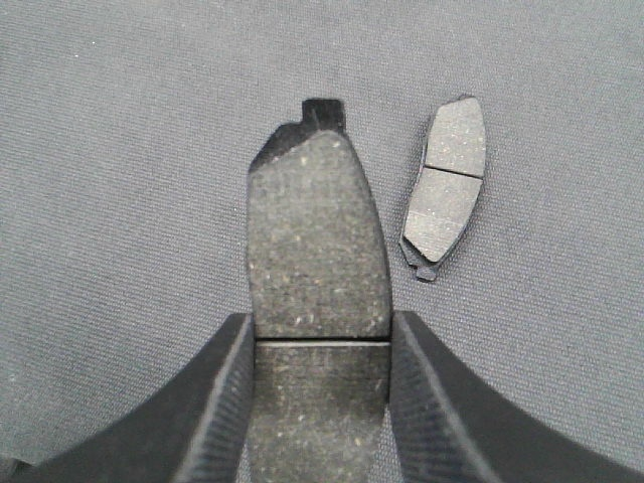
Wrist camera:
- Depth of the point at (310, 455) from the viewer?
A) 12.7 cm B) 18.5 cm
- A
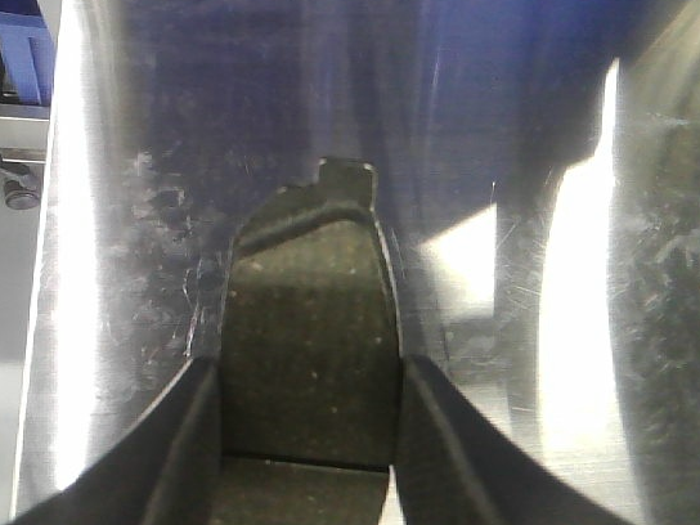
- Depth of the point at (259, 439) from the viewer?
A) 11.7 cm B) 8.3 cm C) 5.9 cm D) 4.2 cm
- B
